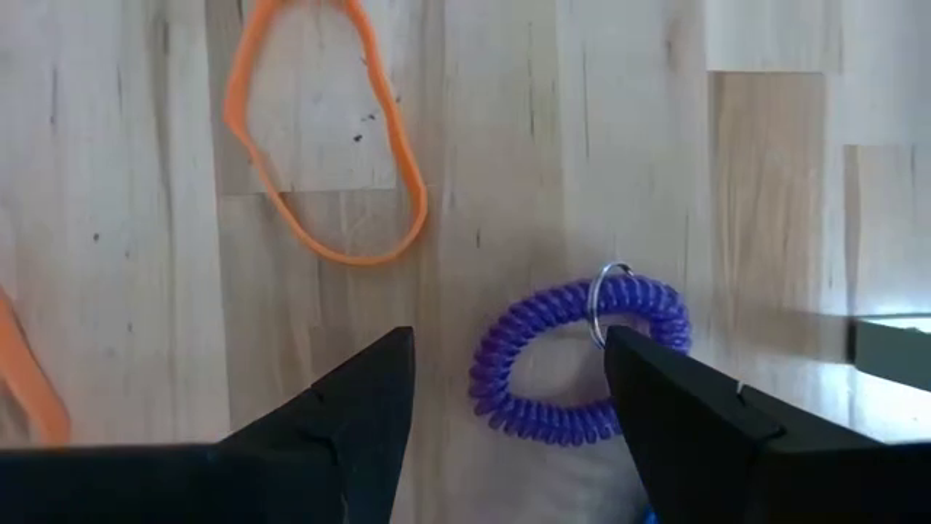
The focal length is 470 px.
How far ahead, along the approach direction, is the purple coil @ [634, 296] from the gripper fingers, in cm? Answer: Around 1.4 cm forward.
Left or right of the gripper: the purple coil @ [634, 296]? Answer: Confirmed: right.
